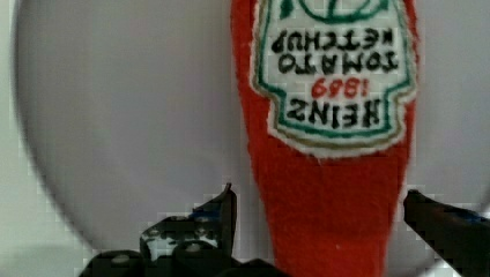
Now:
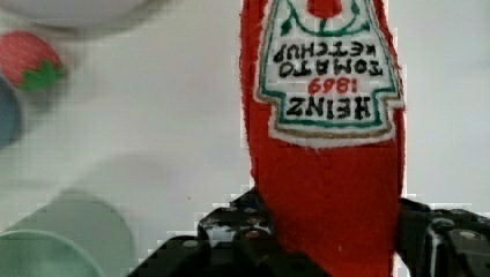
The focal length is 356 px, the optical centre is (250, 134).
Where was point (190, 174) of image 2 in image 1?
out of view
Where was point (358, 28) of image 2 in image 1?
moved
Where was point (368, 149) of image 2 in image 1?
moved
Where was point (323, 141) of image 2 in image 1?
moved
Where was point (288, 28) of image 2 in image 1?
moved
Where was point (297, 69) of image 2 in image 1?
moved
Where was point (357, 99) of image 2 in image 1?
moved
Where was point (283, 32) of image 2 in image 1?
moved
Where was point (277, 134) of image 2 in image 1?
moved
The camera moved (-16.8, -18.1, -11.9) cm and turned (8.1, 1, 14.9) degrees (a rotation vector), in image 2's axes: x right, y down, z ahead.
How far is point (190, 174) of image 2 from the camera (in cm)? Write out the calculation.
Same point in image 1: out of view, so can't triangulate
Depth by eye ≈ 32.8 cm
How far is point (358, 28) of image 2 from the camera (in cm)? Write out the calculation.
Same point in image 1: it moved, so can't triangulate
Depth by eye ≈ 14.5 cm
